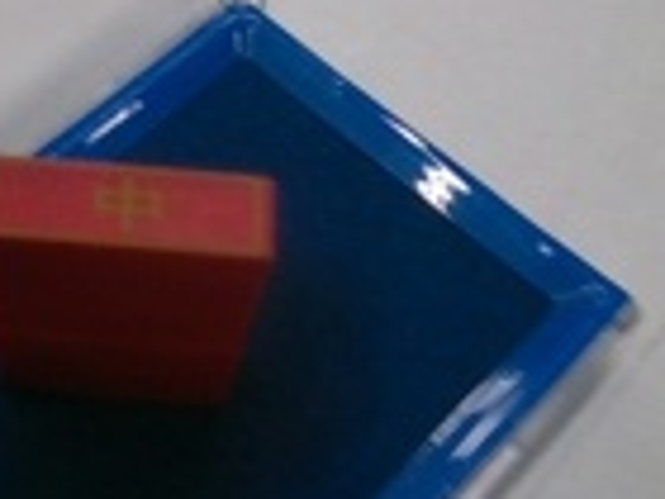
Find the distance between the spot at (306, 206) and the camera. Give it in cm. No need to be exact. 17 cm from the camera.
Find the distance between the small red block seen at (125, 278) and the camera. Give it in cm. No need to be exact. 11 cm from the camera.
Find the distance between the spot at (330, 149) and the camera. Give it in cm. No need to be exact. 17 cm from the camera.
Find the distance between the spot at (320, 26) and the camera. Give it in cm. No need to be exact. 21 cm from the camera.
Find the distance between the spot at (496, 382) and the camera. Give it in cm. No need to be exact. 16 cm from the camera.
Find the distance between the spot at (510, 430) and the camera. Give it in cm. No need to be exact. 15 cm from the camera.
